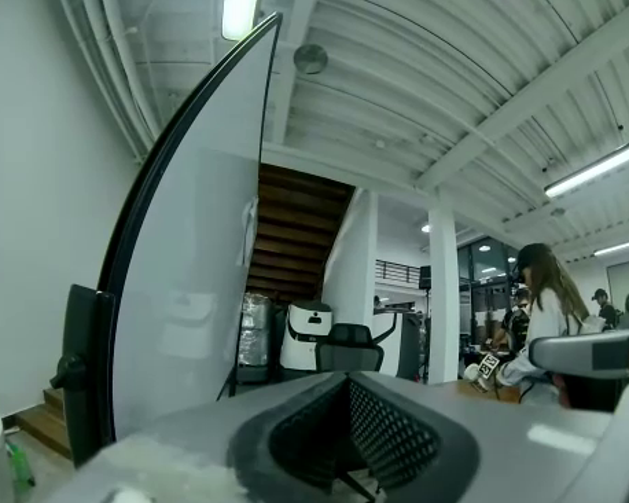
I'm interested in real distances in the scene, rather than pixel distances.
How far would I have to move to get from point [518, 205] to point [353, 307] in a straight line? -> About 2.84 m apart.
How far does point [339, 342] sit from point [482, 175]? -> Best guess: 2.47 m.
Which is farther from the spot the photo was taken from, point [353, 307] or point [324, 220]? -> The more distant is point [324, 220].
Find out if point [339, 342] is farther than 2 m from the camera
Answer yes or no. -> no
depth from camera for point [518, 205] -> Approximately 2.17 m.
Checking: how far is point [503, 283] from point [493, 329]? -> I get 1.64 m.
